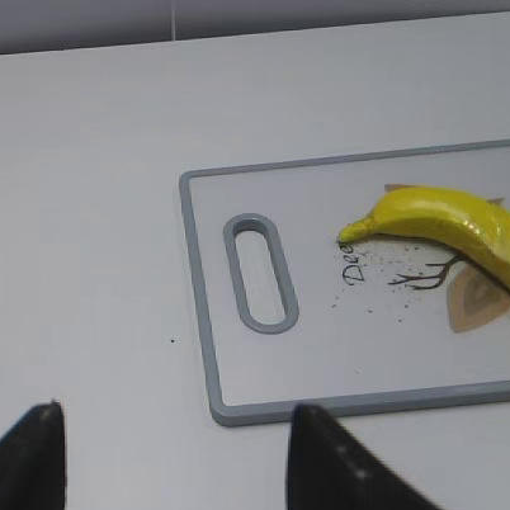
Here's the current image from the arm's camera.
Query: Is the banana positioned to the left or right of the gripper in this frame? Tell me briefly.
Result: Easy: right.
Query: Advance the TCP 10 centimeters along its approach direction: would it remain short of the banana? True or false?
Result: True
